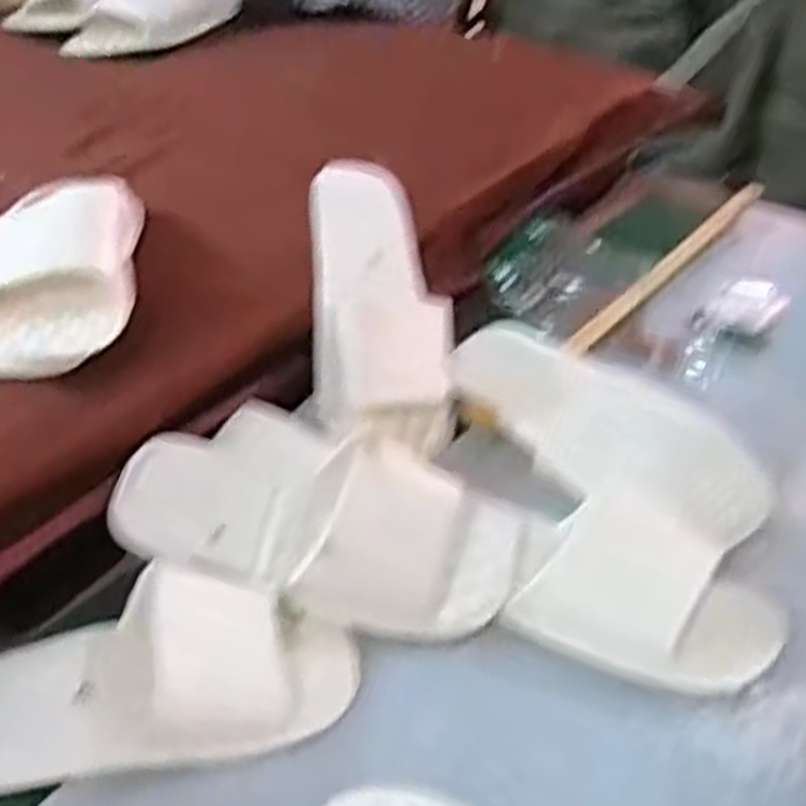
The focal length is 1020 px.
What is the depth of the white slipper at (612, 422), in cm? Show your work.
Opposite edges: (451, 366), (773, 500)
True size across the line of sight ≈ 23.4 cm
Apparent size = √((773 − 451)² + (500 − 366)²) = 349 px
Depth = focal length × true size / apparent size = 1020 × 23.4 / 349 = 68.4 cm
